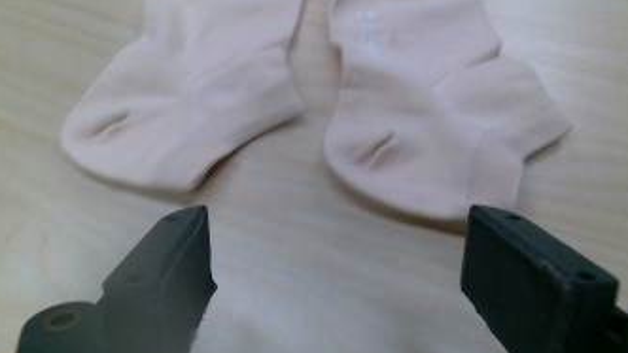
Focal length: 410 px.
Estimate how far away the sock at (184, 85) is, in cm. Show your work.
Real span ≈ 9.3 cm
Endpoints: (91, 85), (292, 85)
Span in the image = 292 - 91 = 201 px
Depth = focal length × real span / span in the image = 410 × 9.3 / 201 = 19.0 cm
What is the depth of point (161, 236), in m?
0.083
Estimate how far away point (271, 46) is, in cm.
20.3
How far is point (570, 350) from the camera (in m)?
0.067
